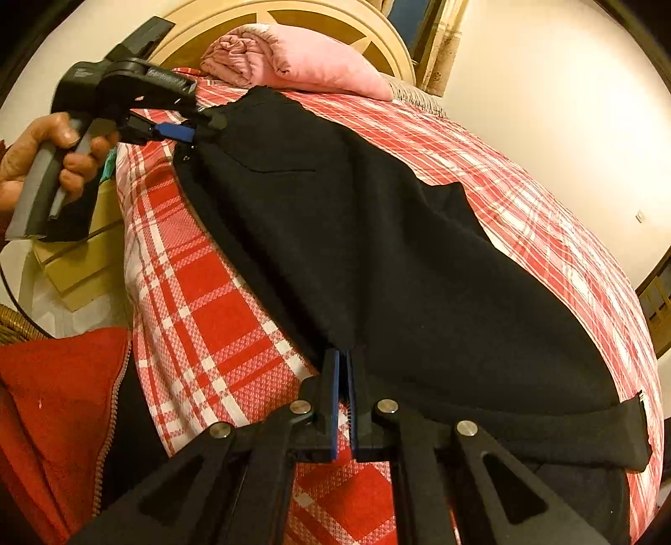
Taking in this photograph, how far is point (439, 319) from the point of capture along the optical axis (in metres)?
0.148

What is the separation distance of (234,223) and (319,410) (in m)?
0.132

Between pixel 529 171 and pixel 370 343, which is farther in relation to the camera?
pixel 529 171

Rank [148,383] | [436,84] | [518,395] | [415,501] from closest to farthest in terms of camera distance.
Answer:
1. [415,501]
2. [148,383]
3. [518,395]
4. [436,84]

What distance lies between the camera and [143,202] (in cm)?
16.9

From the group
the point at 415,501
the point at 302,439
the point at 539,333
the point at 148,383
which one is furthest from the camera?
the point at 539,333

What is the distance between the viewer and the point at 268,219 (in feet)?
0.514

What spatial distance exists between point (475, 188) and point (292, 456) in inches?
17.58

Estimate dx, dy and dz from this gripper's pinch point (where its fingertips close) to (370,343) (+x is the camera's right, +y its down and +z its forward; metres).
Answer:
(0.015, -0.008, 0.000)

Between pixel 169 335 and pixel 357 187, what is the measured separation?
172 mm

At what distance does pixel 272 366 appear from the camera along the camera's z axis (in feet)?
0.370

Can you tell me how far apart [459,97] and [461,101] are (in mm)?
35

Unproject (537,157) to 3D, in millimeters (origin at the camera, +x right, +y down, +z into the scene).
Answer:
(1506, -986, 1325)

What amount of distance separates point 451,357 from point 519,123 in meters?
2.103

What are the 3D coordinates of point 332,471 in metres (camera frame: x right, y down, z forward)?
(-0.002, 0.078, 0.091)

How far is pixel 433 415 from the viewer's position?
0.116 m

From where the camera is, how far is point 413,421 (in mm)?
68

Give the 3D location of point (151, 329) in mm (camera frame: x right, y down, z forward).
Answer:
(-98, 22, 108)

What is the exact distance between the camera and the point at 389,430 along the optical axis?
0.228 ft

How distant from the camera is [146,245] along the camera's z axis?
0.454ft

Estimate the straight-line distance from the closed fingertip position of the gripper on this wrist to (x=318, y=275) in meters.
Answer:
0.048

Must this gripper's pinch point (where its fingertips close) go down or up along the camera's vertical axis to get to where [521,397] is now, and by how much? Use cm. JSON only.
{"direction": "down", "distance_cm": 3.5}

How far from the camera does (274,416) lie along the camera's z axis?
71 mm

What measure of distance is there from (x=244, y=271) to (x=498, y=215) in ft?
1.206

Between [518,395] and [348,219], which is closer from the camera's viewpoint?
[518,395]

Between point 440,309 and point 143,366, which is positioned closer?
point 143,366

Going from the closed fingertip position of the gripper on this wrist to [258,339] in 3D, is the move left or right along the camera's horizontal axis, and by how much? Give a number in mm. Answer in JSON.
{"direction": "left", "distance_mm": 39}
